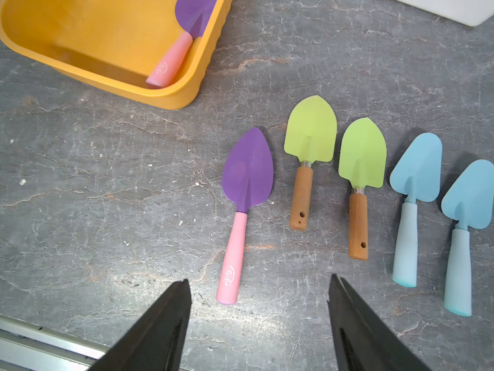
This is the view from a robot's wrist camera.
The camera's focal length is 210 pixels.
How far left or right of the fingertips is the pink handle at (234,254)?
Left 0.029 m
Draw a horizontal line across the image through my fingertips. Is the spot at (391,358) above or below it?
Below
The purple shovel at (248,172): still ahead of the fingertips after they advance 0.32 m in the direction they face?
No
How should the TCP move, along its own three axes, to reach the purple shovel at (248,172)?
Left 0.012 m, down 0.033 m, forward 0.205 m
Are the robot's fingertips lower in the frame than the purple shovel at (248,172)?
Yes
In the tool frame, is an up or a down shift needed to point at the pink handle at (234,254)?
Down
